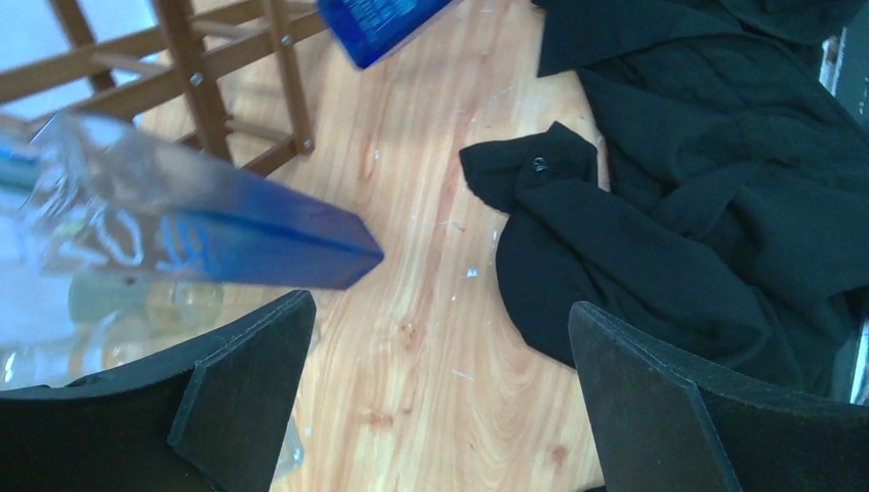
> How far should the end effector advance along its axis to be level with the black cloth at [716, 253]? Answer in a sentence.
Looking down the gripper's axis, the fingertips are behind the black cloth at [716, 253] by 11.8 centimetres.
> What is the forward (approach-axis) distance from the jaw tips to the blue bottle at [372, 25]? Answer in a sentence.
Looking down the gripper's axis, the fingertips are behind the blue bottle at [372, 25] by 23.8 centimetres.
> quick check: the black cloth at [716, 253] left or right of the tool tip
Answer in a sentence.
Aligning the TCP with the black cloth at [716, 253] requires a shift to the right.
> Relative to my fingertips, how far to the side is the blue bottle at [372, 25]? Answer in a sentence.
Measured sideways from the fingers, the position of the blue bottle at [372, 25] is 5.3 centimetres left.
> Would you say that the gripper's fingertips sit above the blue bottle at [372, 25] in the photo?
No.
